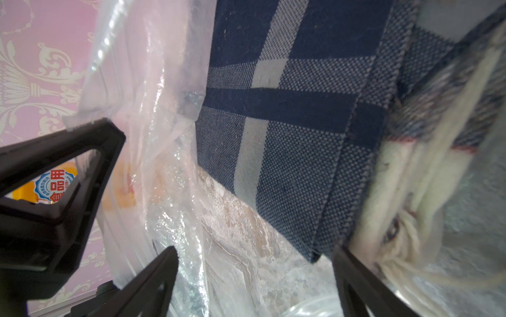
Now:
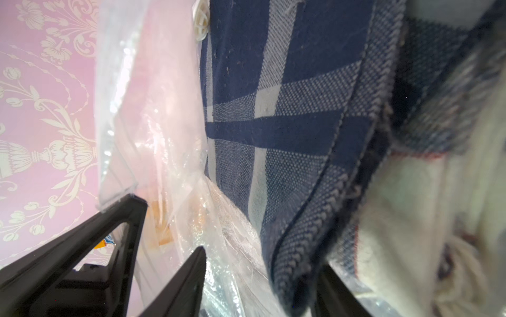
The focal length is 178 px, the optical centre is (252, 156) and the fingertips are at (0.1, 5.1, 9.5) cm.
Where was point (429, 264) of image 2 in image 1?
[381, 227]
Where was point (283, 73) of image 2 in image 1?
[291, 47]
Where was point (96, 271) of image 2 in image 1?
[41, 206]
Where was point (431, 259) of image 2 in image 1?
[383, 223]
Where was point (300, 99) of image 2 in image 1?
[309, 77]
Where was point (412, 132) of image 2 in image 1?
[392, 120]
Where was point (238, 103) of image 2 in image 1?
[232, 70]
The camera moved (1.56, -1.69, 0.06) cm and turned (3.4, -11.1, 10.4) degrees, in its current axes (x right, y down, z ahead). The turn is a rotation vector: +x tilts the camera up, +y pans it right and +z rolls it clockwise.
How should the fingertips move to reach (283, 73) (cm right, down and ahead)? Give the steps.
In image 1: (291, 47)
Lens distortion: small, but non-square pixels can throw off triangulation
Estimated depth ≈ 12.4 cm
Right of the camera ≈ 2.2 cm
Down from the camera ≈ -5.4 cm
From the fingertips = (right, down, depth) − fingertips = (2.2, -5.4, 12.4) − (0.1, 5.1, 9.5) = (2.1, -10.5, 2.9) cm
Would the fingertips close on that exact spot? no
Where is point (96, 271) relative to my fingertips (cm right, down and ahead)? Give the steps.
In image 1: (41, 206)
Lens distortion: small, but non-square pixels can throw off triangulation
Estimated depth ≈ 12.7 cm
Right of the camera ≈ -11.2 cm
Down from the camera ≈ 7.7 cm
From the fingertips = (right, down, depth) − fingertips = (-11.2, 7.7, 12.7) − (0.1, 5.1, 9.5) = (-11.3, 2.6, 3.2) cm
Would the fingertips close on that exact spot? no
